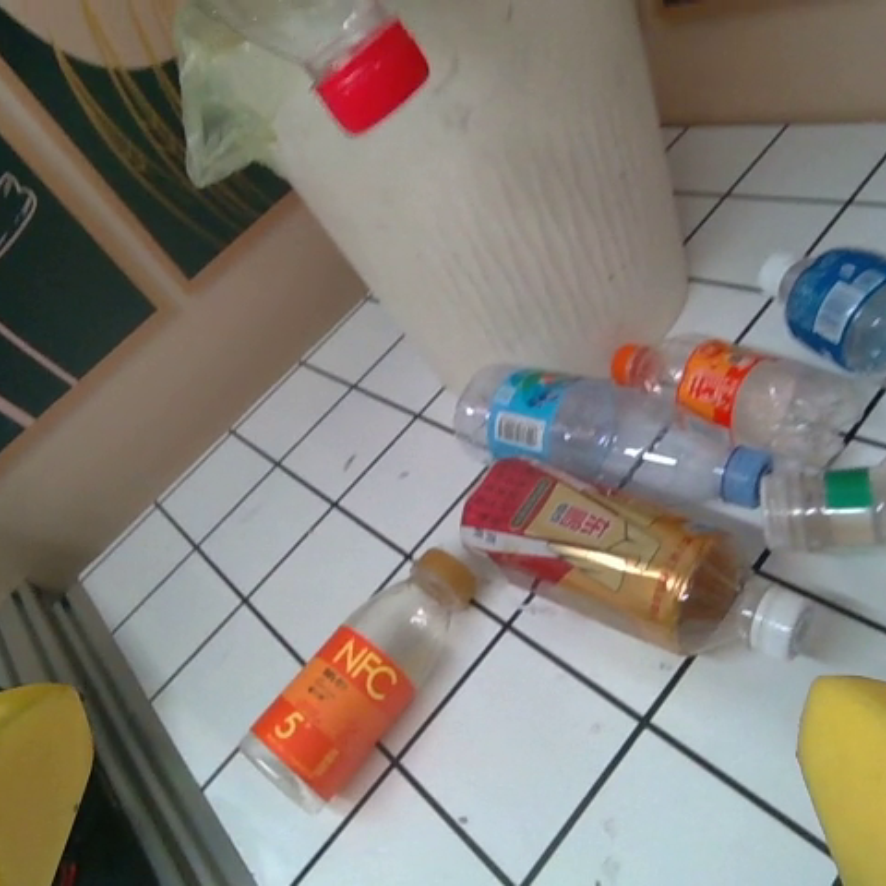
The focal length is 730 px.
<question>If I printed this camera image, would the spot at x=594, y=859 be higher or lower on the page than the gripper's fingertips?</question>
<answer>lower</answer>
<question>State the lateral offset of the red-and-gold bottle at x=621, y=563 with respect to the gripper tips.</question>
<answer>0.091 metres to the right</answer>
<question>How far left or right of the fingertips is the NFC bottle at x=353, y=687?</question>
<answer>0.041 metres to the left</answer>
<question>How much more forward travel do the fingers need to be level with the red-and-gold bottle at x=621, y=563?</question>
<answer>0.222 metres</answer>
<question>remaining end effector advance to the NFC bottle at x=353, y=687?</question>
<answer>0.221 metres</answer>
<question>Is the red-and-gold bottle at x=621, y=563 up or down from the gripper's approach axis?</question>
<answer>down</answer>
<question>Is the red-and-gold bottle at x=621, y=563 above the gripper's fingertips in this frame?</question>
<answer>yes</answer>
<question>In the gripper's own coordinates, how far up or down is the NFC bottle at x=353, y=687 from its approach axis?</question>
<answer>0.212 metres down</answer>
